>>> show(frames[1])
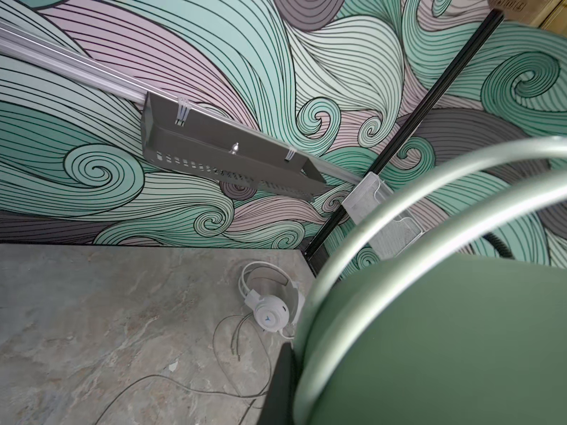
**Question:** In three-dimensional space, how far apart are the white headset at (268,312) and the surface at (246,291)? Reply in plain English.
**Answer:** Taking depth into account, the white headset at (268,312) and the surface at (246,291) are 11.4 centimetres apart.

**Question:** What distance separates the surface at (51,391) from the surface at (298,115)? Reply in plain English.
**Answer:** A straight line from the surface at (51,391) to the surface at (298,115) would be 69.8 centimetres long.

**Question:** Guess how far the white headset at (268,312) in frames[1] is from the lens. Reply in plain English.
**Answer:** The distance between the camera and the white headset at (268,312) in frames[1] comes out to 63.8 centimetres.

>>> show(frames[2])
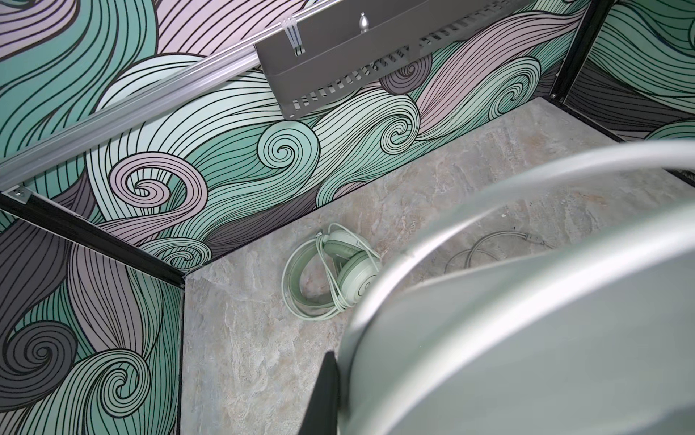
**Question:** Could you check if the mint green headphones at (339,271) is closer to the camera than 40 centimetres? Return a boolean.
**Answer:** false

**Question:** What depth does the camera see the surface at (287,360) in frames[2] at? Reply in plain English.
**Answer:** From the look of it, the surface at (287,360) in frames[2] is 51.1 centimetres from the camera.

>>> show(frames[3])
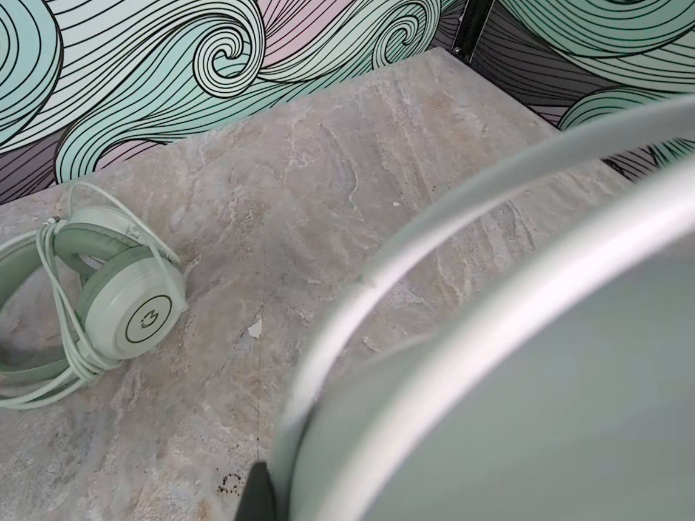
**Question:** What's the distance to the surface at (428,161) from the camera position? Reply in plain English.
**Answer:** The depth of the surface at (428,161) is 61.8 centimetres.

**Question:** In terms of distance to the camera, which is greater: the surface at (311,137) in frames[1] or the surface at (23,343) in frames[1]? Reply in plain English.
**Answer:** Measured from the camera, the farther of the surface at (311,137) in frames[1] and the surface at (23,343) in frames[1] is the surface at (311,137) in frames[1].

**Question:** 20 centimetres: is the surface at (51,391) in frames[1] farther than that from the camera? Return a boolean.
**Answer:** true

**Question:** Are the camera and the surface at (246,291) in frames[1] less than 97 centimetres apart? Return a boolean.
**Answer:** true

